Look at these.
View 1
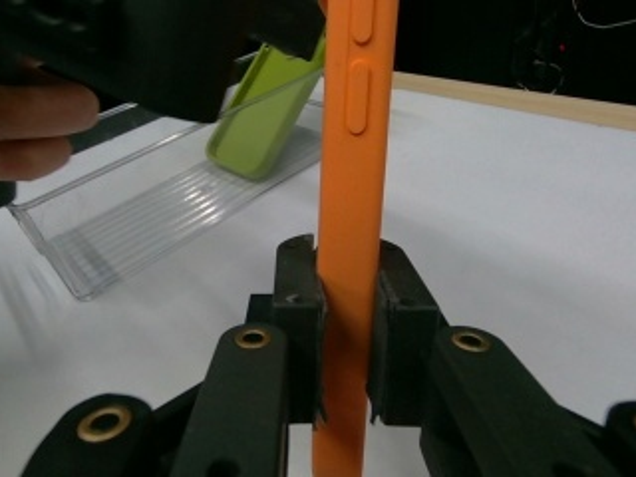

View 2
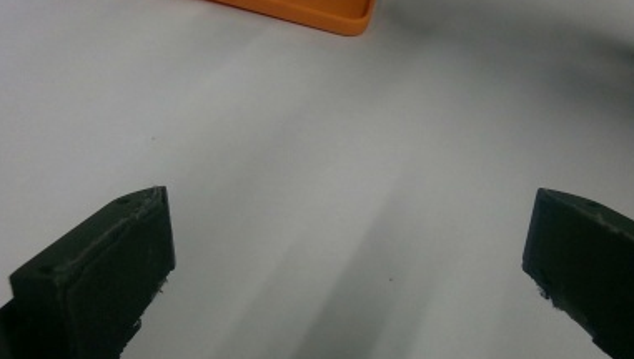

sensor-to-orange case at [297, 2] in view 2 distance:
9.3 inches
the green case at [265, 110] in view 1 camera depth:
13.3 inches
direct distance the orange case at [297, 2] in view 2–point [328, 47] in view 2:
1.8 inches
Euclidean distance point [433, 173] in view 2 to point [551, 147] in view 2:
3.1 inches
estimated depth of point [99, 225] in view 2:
2.7 inches
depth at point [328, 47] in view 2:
8.7 inches
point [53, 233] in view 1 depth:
11.0 inches
